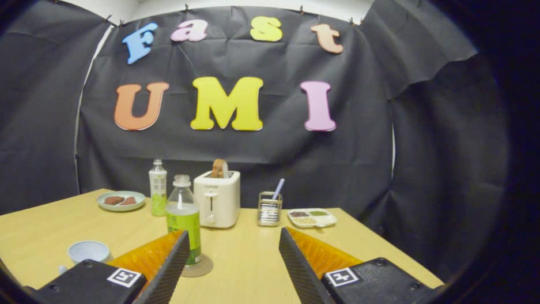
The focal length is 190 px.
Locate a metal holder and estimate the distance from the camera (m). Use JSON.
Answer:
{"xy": [270, 208], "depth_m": 0.568}

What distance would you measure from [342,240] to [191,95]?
3.010 feet

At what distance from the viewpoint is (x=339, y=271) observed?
6.9cm

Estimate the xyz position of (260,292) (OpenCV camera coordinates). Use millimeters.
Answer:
(-1, 275, 229)

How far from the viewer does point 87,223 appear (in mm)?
296

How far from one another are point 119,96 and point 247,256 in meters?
1.07

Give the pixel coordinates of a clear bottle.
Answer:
(184,217)

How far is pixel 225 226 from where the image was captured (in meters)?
0.51

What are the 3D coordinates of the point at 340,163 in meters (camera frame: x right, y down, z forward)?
(0.348, 0.061, 0.864)

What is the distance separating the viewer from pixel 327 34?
913mm

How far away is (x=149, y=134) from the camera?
0.75m

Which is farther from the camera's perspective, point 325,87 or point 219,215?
point 325,87

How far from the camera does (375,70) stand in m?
0.87

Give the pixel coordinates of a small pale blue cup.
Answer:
[88,251]

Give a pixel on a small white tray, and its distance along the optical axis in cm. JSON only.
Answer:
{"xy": [312, 217], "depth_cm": 57.4}

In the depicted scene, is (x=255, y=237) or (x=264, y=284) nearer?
(x=264, y=284)

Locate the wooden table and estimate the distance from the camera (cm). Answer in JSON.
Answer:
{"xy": [242, 292], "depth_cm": 22.4}

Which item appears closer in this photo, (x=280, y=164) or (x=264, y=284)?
(x=264, y=284)

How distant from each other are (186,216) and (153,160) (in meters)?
0.63

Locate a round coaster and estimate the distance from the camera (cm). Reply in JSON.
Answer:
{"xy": [199, 266], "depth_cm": 28.4}

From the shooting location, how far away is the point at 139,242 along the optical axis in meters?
0.32

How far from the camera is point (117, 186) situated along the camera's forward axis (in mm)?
702

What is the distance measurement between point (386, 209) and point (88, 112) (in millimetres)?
1832
